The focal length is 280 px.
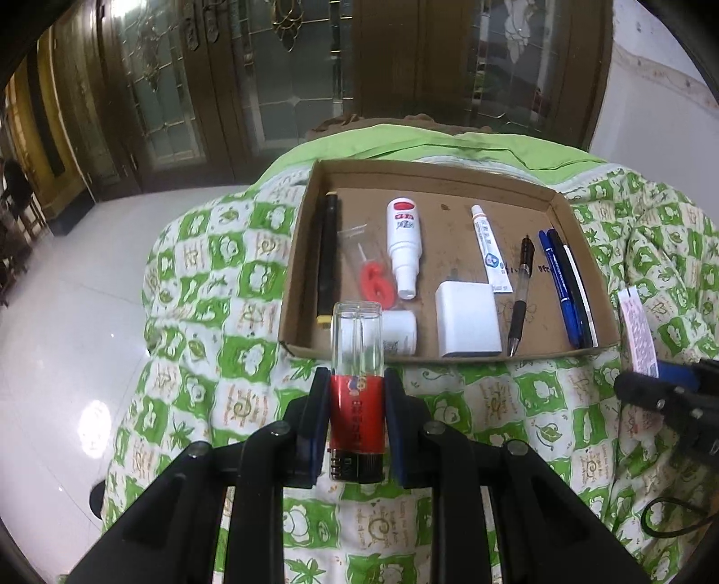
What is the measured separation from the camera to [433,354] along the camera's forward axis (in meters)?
0.199

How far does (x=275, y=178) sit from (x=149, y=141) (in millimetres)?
1532

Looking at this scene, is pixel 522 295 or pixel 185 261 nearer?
pixel 522 295

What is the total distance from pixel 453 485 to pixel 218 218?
0.292 metres

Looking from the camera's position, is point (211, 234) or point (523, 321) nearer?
point (523, 321)

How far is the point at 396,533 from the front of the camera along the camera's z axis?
0.127 m

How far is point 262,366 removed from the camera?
0.188 m

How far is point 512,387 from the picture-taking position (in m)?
0.186

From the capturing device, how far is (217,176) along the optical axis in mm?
1227

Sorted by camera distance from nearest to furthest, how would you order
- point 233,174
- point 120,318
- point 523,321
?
point 523,321, point 120,318, point 233,174

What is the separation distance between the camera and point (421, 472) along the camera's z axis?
0.065 meters

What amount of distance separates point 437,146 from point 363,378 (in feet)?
1.024

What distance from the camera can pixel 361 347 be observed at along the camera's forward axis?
0.118 meters

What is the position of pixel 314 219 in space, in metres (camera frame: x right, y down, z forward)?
(-0.040, -0.078, 0.248)

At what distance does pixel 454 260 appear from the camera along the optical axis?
0.794ft

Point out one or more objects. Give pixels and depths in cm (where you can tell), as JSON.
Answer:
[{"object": "black stick", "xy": [327, 260], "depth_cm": 23.2}, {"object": "small ointment tube", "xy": [489, 251], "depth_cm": 23.9}, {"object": "white spray bottle", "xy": [403, 247], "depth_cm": 21.7}, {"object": "cardboard tray", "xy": [584, 251], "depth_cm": 22.4}, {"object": "black pen", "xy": [521, 292], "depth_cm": 22.1}, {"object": "clear wrapper", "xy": [377, 282]}]

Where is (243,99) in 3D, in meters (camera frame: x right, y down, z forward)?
(-0.492, -0.881, 0.883)

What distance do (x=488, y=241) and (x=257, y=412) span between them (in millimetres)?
248
